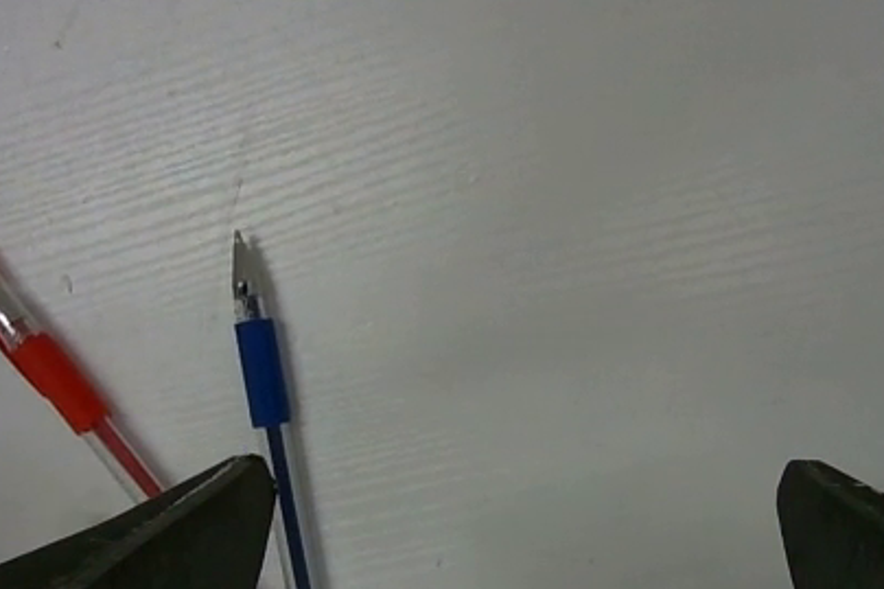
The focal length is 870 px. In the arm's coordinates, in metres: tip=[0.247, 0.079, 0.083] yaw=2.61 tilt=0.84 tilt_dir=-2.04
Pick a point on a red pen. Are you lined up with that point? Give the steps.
Red pen: pixel (66, 410)
Going straight down, the gripper lands at: (544, 428)
Error right in the picture ≈ -0.130 m
Error up in the picture ≈ 0.005 m
Picture right, in the arm's axes = (cos(yaw), sin(yaw)) = (cos(2.61), sin(2.61)) = (-0.862, 0.507)
Picture up, in the arm's axes = (-sin(yaw), cos(yaw)) = (-0.507, -0.862)
Move = error right × picture right + error up × picture up = -0.130 × (-0.862, 0.507) + 0.005 × (-0.507, -0.862) = (0.110, -0.070) m
New position = tip + move = (0.247, 0.079) + (0.110, -0.070) = (0.357, 0.009) m
Distance to move = √(0.110² + (-0.070)²) = 0.130 m
Lined up (within 0.02 m)? 0.130 ≥ 0.02, so no
